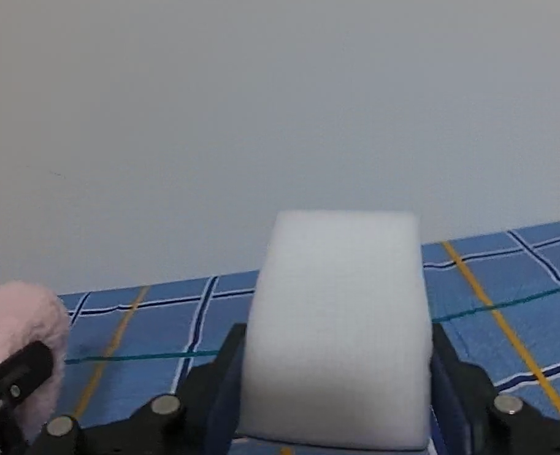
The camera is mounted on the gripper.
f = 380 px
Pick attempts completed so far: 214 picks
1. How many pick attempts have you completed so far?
I have completed 214 picks so far.
2. How far from the camera would you say the white sponge block at (339,333) is?
10.8 centimetres
3. How far off is the surface at (514,442) from whoever took this picture?
5.5 centimetres
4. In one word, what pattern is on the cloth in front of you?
Plaid
5. Which one is closer up, the surface at (283,290) or the surface at (331,395)?
The surface at (331,395)
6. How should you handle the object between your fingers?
Hold it with a gentle, steady grip so that it neither slips nor gets squashed.
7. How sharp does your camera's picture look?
Slightly soft and grainy
